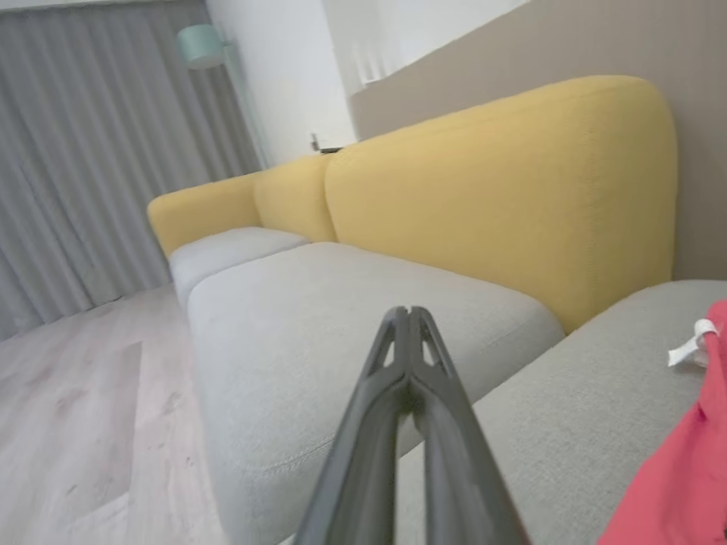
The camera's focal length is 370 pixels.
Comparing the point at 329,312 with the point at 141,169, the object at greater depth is the point at 141,169.
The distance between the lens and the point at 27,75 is 2.62 metres.
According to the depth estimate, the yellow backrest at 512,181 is 0.67 metres from the camera.
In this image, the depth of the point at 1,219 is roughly 2.64 metres.
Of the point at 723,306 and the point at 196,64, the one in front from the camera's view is the point at 723,306.
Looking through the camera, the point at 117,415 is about 1.28 metres away.
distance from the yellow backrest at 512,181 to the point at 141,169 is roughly 3.06 metres
